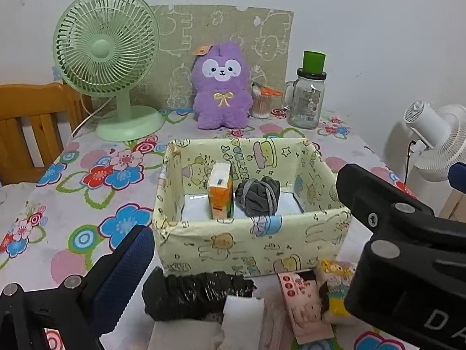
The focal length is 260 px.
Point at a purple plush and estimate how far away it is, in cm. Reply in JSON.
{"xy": [220, 88], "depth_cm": 56.6}
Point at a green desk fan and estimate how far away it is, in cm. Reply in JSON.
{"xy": [105, 61], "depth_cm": 38.2}
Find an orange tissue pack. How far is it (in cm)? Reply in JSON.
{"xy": [220, 191], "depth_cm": 28.5}
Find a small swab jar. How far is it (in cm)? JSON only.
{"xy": [260, 103], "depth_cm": 64.6}
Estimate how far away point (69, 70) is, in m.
0.375
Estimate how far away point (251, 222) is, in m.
0.217
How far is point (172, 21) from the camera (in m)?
0.569
